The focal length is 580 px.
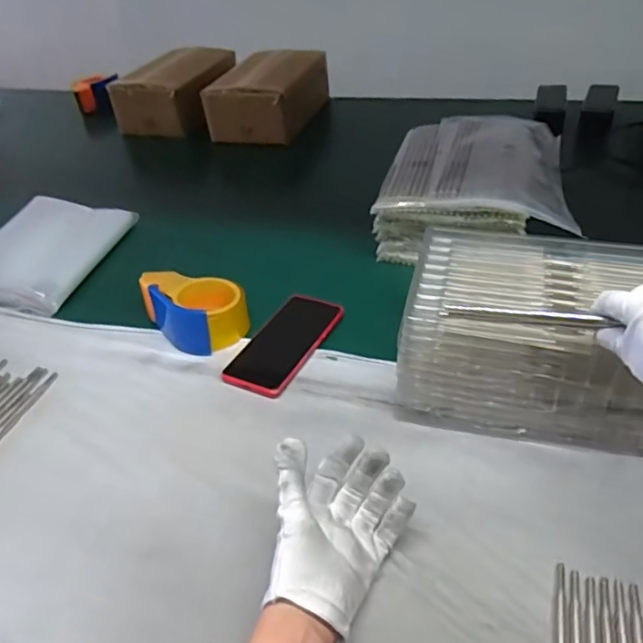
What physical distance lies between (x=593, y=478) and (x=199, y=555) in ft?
1.143

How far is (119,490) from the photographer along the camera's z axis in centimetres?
53.3

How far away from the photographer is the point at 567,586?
0.432 m

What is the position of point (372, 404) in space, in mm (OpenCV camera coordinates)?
(52, 86, 599)

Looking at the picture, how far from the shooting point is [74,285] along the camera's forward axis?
0.802m

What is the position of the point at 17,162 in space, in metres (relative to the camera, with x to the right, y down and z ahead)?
(-0.694, -0.363, 1.320)

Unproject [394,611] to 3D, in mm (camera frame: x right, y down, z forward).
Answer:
(55, 216, 431)

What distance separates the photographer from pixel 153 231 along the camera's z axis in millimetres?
1248

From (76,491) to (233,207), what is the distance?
758 mm

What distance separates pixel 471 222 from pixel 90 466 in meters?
0.501

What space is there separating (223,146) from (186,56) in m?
0.220

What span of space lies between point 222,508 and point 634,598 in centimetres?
33.2

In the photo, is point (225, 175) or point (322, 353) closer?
point (322, 353)

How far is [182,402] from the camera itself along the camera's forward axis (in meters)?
0.615

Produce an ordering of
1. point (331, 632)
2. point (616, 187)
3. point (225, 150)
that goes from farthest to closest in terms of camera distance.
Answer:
point (225, 150)
point (616, 187)
point (331, 632)

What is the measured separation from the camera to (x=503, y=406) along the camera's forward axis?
1.719 ft

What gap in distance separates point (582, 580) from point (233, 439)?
323 mm

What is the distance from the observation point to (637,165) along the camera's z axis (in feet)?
2.889

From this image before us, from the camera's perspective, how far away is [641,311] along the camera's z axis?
1.273 ft

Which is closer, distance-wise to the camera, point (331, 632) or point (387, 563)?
point (331, 632)

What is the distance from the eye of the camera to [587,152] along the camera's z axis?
99.9 centimetres

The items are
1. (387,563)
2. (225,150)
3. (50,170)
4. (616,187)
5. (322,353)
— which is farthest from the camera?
(50,170)

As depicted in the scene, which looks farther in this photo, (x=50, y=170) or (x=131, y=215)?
(x=50, y=170)
